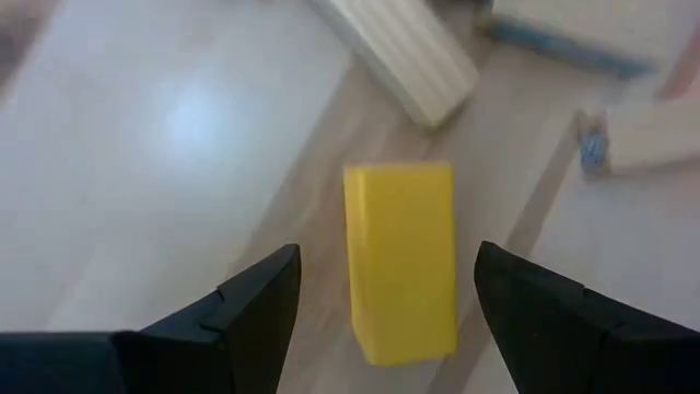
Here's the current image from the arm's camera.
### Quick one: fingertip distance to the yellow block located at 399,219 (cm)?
Around 1.6 cm to the yellow block located at 399,219.

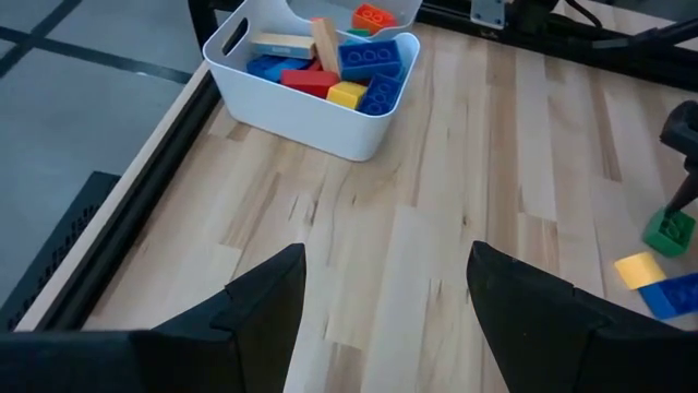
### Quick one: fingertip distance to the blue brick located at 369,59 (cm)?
Around 32.3 cm to the blue brick located at 369,59.

